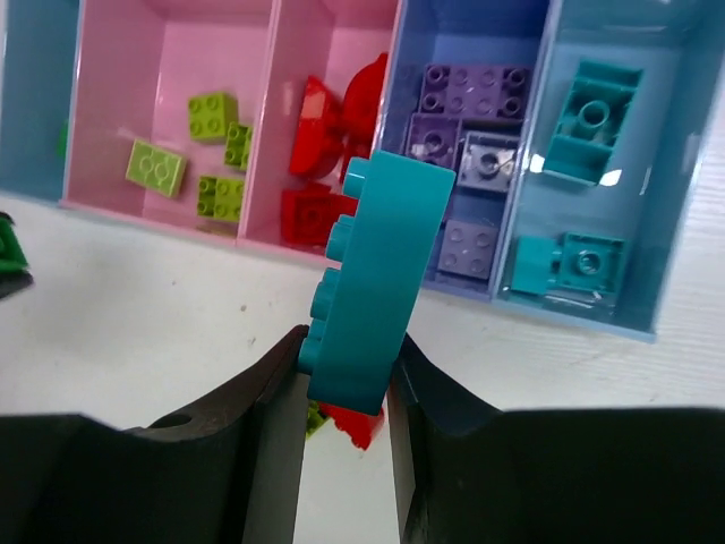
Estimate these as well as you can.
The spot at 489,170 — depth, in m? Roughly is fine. 0.27 m
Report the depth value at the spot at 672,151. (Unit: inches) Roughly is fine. 9 in
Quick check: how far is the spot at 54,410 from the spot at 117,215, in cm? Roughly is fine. 26 cm
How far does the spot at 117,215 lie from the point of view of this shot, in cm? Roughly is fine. 29 cm
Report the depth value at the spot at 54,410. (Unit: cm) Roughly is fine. 43 cm
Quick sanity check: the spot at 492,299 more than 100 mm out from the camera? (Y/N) Y
